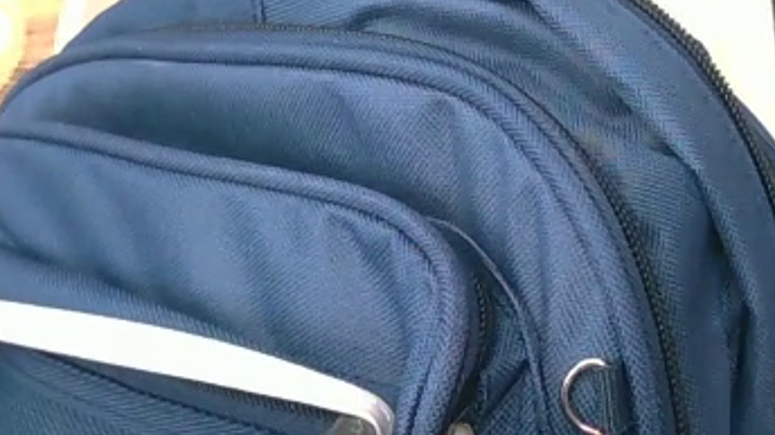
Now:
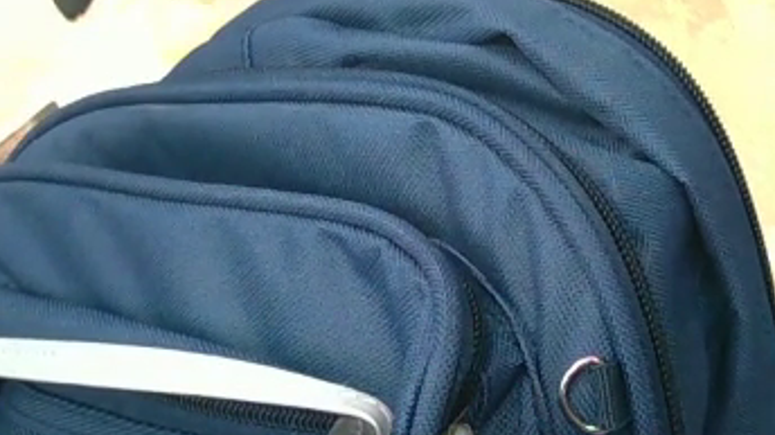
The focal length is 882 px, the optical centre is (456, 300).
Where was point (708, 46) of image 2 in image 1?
out of view
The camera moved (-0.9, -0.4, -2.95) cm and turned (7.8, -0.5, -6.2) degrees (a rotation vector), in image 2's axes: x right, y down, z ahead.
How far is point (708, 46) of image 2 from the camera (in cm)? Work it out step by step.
In image 1: out of view, so can't triangulate
Depth ~ 45.9 cm
